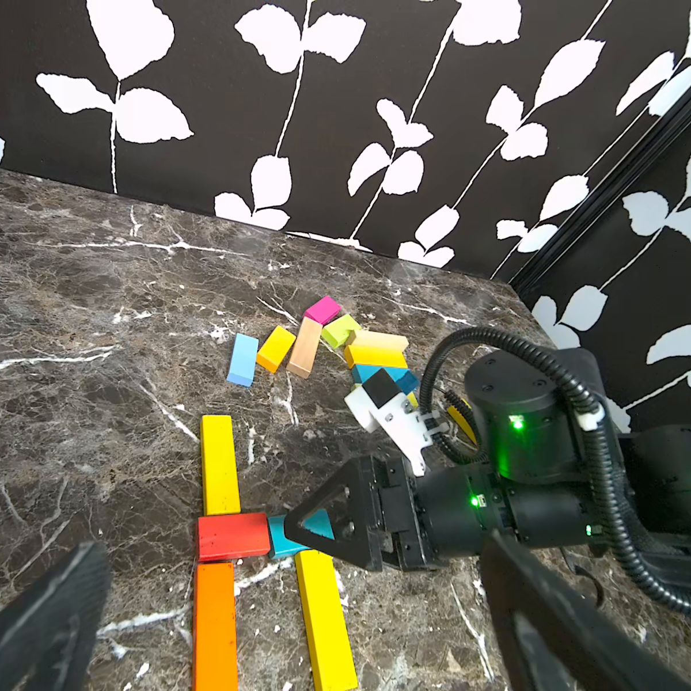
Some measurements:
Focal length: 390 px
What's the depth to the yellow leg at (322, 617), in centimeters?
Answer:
30.9 centimeters
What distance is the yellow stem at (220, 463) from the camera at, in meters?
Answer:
0.359 meters
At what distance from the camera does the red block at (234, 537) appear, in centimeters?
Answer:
32.2 centimeters
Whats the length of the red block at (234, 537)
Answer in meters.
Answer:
0.060 meters
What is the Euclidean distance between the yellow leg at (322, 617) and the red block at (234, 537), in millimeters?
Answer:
91 millimeters
